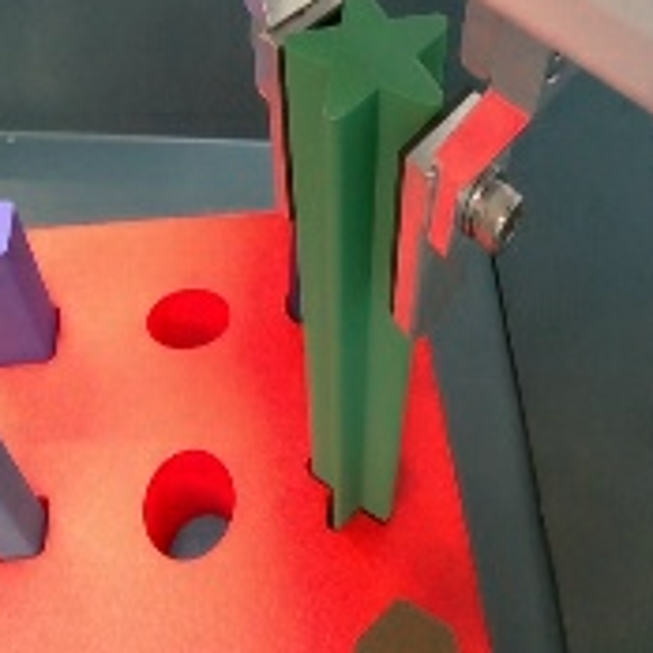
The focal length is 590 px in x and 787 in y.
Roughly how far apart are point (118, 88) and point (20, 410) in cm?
19.5

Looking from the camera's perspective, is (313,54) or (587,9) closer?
(587,9)

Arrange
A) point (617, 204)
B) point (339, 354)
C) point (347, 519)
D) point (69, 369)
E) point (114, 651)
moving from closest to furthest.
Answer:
point (339, 354)
point (114, 651)
point (347, 519)
point (69, 369)
point (617, 204)

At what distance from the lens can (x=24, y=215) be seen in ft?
1.18

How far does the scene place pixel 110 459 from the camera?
0.24 m

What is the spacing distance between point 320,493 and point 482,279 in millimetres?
172

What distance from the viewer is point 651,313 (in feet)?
0.90

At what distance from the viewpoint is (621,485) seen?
25.9cm

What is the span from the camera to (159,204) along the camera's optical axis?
0.37 m

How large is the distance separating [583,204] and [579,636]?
0.17 m

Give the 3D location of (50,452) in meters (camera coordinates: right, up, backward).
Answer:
(-0.111, -0.038, -0.237)

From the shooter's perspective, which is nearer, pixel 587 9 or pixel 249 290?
pixel 587 9

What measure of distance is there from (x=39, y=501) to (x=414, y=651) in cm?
15.3

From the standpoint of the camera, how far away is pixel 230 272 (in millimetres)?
284

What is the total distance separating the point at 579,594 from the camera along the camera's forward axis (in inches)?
10.12

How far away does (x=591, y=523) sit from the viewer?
26.3 cm

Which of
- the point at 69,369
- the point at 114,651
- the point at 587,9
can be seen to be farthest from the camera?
the point at 69,369

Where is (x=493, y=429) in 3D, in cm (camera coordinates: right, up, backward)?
(9.0, -4.2, -31.1)

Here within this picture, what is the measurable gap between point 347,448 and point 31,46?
297 millimetres

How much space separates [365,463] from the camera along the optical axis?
21.5 centimetres

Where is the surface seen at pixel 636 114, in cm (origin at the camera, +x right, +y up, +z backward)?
(16.8, 8.6, -31.5)

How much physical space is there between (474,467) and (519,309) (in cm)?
7.7

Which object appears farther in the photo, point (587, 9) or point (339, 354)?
point (339, 354)
